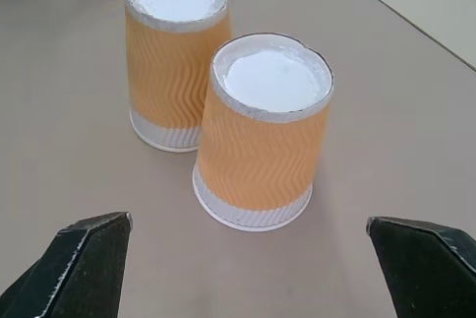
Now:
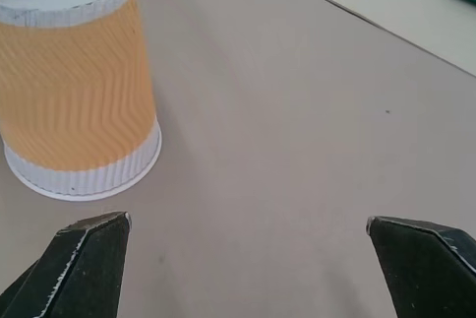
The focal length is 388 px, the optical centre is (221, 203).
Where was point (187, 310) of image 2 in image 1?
out of view
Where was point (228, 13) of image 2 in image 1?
[395, 87]
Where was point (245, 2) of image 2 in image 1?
[413, 79]
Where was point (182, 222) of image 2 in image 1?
[313, 269]
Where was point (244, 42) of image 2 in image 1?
[403, 119]
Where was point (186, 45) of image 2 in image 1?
[350, 113]
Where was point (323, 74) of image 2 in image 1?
[472, 165]
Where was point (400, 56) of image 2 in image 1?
out of view
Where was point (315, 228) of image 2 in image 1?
hidden
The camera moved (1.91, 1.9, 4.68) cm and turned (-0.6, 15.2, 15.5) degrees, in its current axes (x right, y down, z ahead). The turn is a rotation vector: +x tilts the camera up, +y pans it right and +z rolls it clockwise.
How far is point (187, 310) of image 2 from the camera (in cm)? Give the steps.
Same point in image 1: out of view, so can't triangulate
Estimated depth ≈ 15.4 cm
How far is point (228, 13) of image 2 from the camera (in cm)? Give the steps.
Same point in image 1: (395, 87)
Lens distortion: small
Without the rotation = (395, 87) rotated by (0.6, -15.2, -15.5) degrees = (249, 64)
Parallax in y = 64 - 13 = 51 px
Pixels from centre = 64 - 203 = -139 px
Depth = (focal length × move down - pixels from centre × move ahead) / parallax = (388 × 1.9 - (-139) × 4.68) / 51 = (737.2 - (-650.52)) / 51 = 1387.72 / 51 = 27.2 cm
